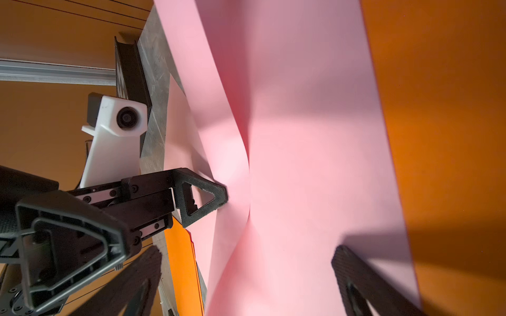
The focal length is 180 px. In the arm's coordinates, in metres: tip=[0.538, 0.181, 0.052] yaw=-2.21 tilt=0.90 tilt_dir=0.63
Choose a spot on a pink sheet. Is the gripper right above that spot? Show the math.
Pink sheet: at (290, 58)
Where the gripper would land: (295, 224)
Error right in the picture ≈ -0.008 m
Error up in the picture ≈ 0.098 m
Picture right, in the arm's axes = (cos(yaw), sin(yaw)) = (cos(-2.21), sin(-2.21)) = (-0.597, -0.803)
Picture up, in the arm's axes = (-sin(yaw), cos(yaw)) = (0.803, -0.597)
Move = error right × picture right + error up × picture up = -0.008 × (-0.597, -0.803) + 0.098 × (0.803, -0.597) = (0.083, -0.052) m
Goal = tip + move = (0.538, 0.181) + (0.083, -0.052) = (0.621, 0.129) m
Distance to move = √(0.083² + (-0.052)²) = 0.098 m
Lined up (within 0.02 m)? 0.098 ≥ 0.02, so no
